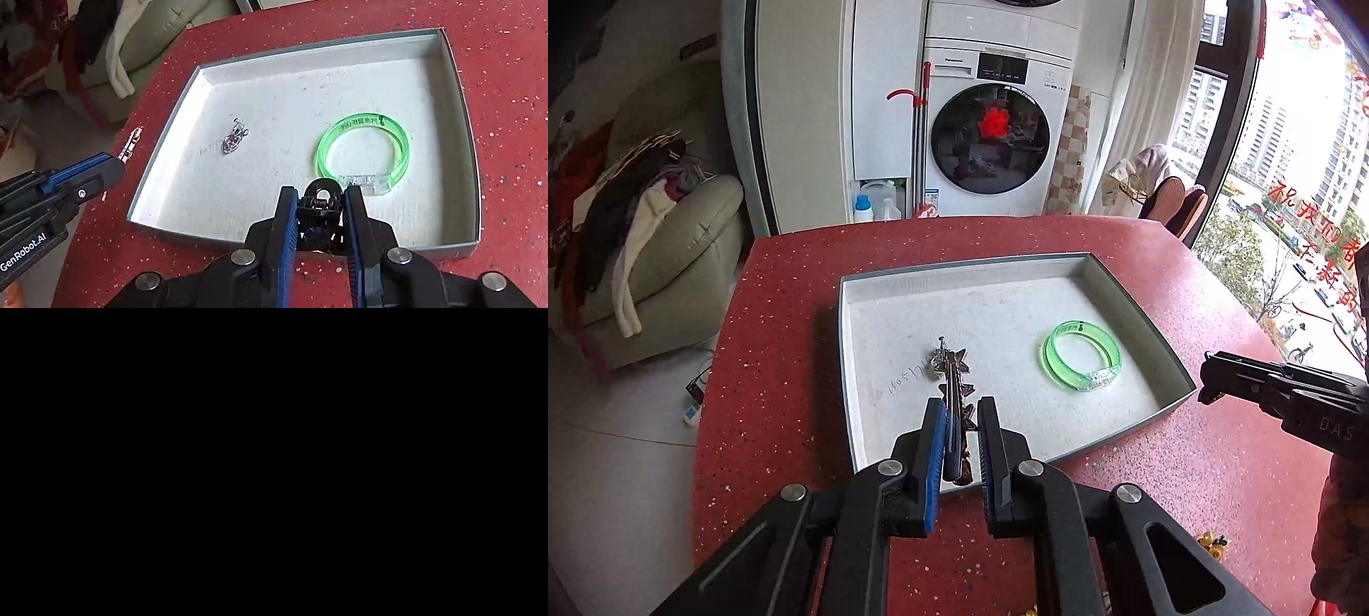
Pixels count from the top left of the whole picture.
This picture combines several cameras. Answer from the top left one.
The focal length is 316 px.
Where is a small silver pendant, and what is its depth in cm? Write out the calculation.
Location: (232, 139)
Endpoints: (225, 155), (243, 122)
Size in the image = sqrt((243 - 225)^2 + (155 - 122)^2) = 38 px
Real size: about 3.8 cm
Depth = focal length * real size / size in the image = 316 * 3.8 / 38 = 31.6 cm
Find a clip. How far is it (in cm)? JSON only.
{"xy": [131, 143], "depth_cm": 37.7}
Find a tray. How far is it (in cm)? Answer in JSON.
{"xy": [466, 126], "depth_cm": 21.0}
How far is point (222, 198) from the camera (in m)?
0.27
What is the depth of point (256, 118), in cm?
32.2
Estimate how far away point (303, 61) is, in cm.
34.1
